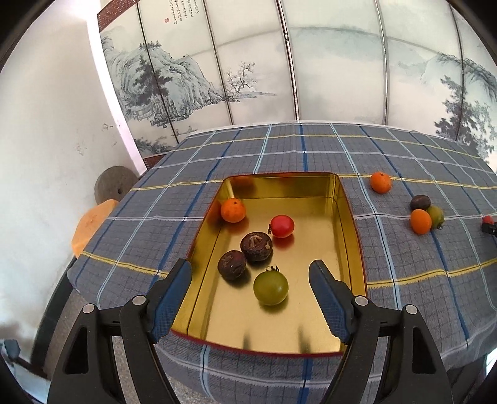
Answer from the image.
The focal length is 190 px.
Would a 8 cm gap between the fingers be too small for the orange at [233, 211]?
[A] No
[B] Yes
[A] No
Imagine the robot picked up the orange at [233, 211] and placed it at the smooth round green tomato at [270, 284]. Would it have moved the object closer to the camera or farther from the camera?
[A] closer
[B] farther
[A] closer
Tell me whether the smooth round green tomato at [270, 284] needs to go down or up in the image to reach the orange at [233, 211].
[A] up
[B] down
[A] up
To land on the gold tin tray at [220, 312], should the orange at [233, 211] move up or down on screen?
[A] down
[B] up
[A] down
